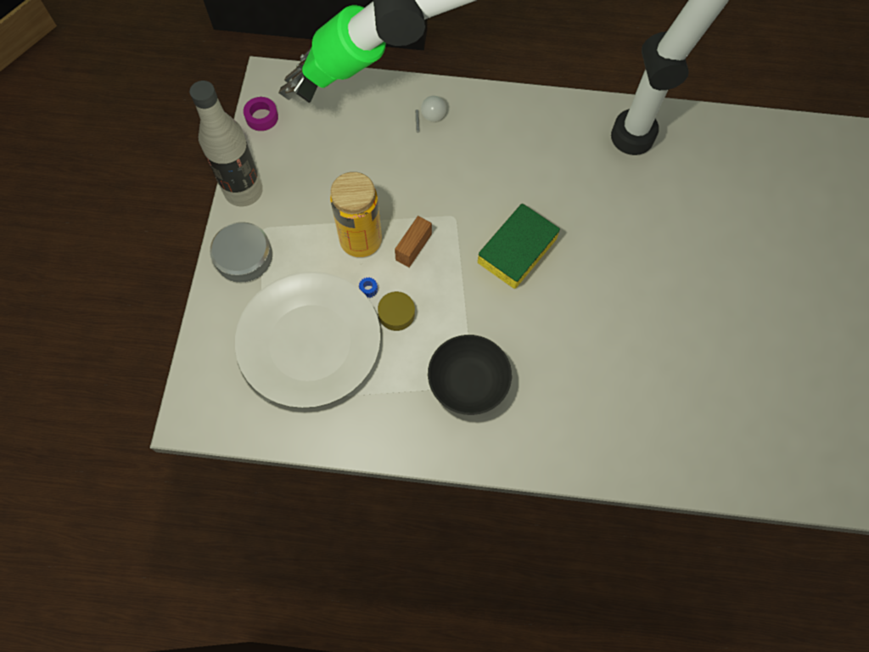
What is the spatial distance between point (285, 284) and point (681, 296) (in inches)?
22.52

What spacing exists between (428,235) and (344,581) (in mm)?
1052

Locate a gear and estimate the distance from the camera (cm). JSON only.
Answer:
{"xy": [368, 283], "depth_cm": 109.1}

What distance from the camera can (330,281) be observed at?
1.08 m

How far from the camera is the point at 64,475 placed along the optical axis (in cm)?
190.8

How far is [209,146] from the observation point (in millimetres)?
1011

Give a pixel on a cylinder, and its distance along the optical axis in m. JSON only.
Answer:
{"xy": [396, 311], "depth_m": 1.063}

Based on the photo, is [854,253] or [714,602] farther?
[714,602]

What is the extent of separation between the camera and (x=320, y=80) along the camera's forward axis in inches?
36.38

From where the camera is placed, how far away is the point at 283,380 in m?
1.04

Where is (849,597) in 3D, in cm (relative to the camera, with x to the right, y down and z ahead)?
(100.4, 65.5, 182.5)

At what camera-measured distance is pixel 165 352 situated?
203.2 centimetres

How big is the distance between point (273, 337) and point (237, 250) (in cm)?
13.7

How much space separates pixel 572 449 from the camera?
101.5cm

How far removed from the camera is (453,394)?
3.402ft

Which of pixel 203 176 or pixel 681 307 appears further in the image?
pixel 203 176

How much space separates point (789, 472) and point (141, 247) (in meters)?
1.78

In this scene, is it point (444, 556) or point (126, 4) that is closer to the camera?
point (444, 556)

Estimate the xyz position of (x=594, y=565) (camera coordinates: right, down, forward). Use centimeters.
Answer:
(39.1, 58.5, 184.4)
